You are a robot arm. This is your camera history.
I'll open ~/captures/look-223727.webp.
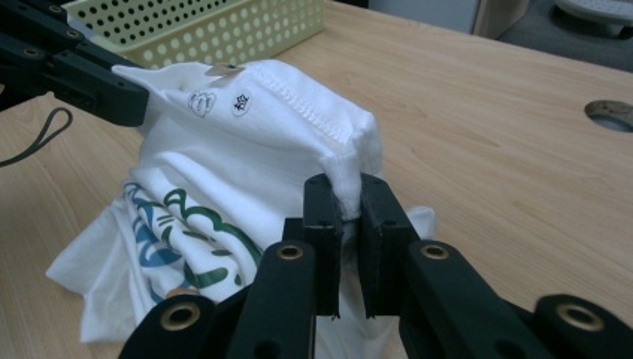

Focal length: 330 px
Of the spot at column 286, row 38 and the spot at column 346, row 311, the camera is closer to the spot at column 346, row 311.
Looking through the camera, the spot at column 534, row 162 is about 266 mm away.
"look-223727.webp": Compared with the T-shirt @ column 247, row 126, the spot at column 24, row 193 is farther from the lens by 200 mm.
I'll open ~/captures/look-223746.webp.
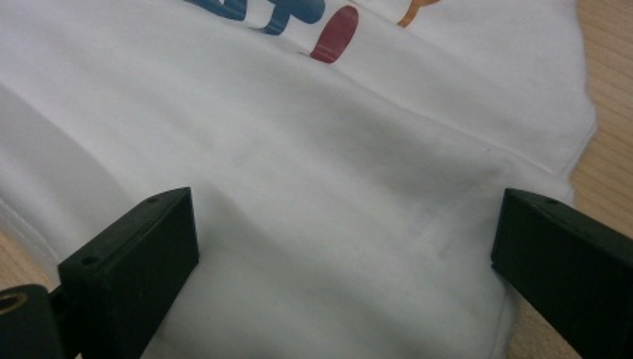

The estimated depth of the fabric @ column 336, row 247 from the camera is 87 mm.
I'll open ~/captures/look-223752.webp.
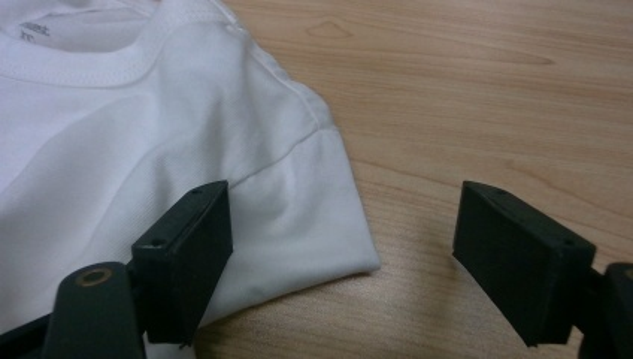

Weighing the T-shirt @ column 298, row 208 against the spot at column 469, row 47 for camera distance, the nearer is the T-shirt @ column 298, row 208.
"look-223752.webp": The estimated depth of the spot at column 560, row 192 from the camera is 119 mm.
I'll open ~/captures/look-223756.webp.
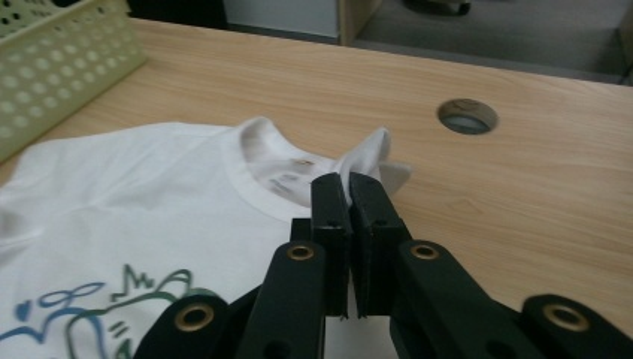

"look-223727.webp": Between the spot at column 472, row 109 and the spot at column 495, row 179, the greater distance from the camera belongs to the spot at column 472, row 109.
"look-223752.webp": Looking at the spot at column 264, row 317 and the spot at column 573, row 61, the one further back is the spot at column 573, row 61.
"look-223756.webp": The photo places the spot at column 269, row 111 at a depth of 301 mm.
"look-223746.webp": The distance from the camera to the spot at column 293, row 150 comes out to 100 mm.
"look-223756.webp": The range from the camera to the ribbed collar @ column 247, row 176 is 246 mm.
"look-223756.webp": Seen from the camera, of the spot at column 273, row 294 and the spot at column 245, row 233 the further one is the spot at column 245, row 233.
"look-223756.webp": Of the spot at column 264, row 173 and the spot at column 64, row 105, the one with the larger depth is the spot at column 64, row 105.
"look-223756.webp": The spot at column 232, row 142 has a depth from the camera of 265 mm.
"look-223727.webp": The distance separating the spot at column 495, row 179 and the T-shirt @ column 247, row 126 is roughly 227 mm.
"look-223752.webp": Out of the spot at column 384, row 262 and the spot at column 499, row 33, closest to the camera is the spot at column 384, row 262.
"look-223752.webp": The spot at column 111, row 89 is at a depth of 120 mm.
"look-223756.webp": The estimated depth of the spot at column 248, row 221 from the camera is 222 mm.
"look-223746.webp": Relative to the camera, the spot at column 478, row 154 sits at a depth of 91 mm.
